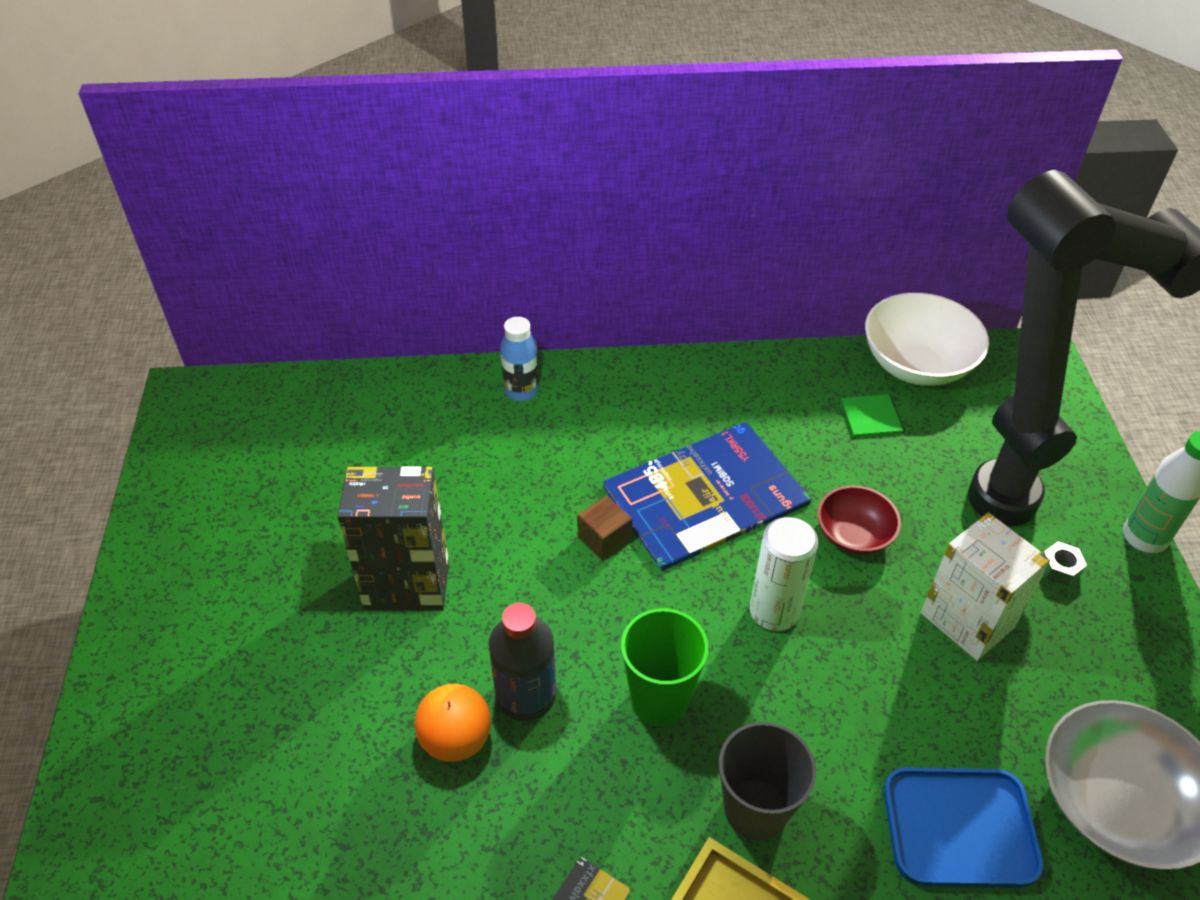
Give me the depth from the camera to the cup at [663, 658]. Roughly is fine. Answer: 110 cm.
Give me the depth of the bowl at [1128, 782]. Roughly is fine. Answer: 105 cm.
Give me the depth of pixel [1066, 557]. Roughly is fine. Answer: 121 cm.
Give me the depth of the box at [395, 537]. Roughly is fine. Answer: 108 cm.
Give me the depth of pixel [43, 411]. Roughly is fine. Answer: 222 cm.
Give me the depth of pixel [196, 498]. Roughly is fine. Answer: 127 cm.
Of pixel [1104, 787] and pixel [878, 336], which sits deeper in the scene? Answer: Pixel [878, 336].
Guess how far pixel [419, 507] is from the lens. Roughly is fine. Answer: 106 cm.
